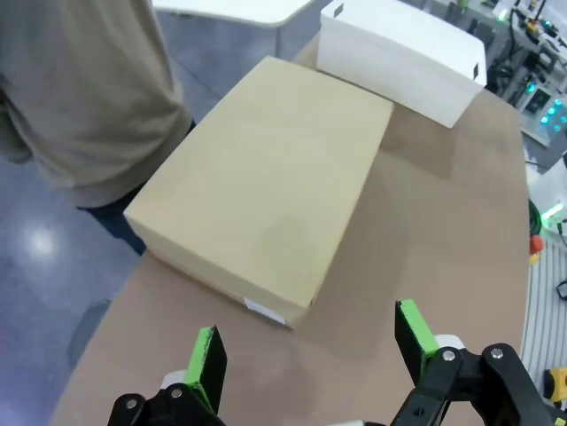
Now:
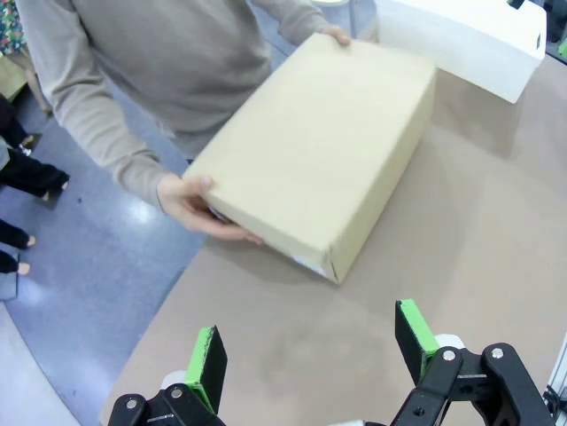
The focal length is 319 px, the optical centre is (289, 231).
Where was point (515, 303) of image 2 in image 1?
[471, 317]
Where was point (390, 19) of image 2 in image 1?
[334, 41]
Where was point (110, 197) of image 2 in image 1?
[13, 223]
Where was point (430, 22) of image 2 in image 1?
[375, 46]
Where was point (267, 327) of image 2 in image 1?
hidden
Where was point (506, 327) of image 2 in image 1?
[466, 340]
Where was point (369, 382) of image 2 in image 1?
[340, 415]
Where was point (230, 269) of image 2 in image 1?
[166, 302]
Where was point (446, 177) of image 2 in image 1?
[391, 198]
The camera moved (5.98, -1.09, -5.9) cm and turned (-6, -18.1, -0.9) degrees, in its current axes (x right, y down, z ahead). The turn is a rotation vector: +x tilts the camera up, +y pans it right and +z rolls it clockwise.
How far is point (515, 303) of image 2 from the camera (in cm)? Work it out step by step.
In image 1: (471, 317)
Lens distortion: too large to triangulate
Depth by eye ≈ 39.1 cm
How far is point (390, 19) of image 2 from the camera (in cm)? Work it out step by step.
In image 1: (334, 41)
Lens distortion: too large to triangulate
Depth by eye ≈ 52.8 cm
